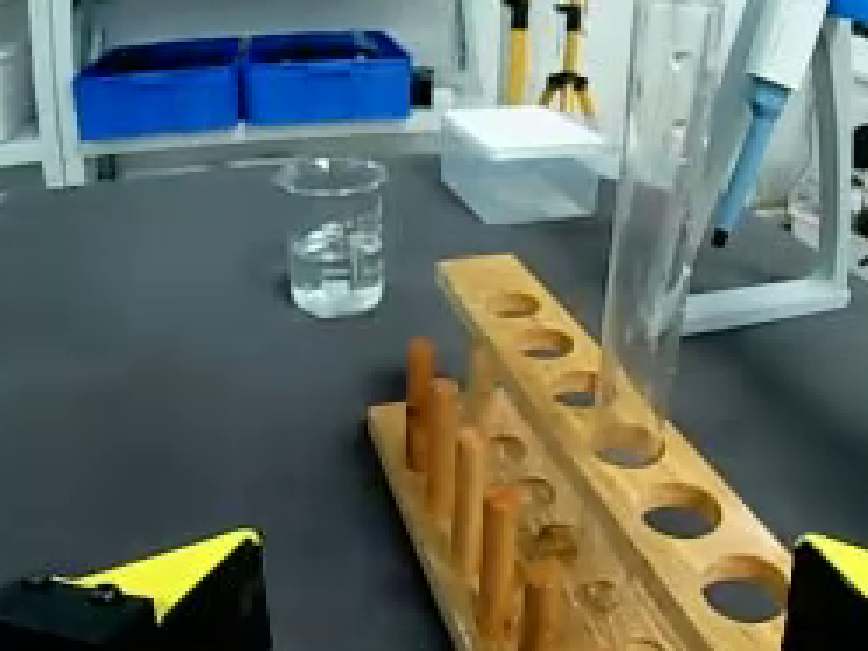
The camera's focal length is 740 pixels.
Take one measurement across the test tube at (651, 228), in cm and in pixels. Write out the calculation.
Actual size: about 2.2 cm
Endpoints: (613, 225), (700, 234)
Apparent size = sqrt((700 - 613)^2 + (234 - 225)^2) = 87 px
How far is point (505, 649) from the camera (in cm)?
21.5
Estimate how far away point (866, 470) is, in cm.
32.8
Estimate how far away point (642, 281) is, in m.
0.188
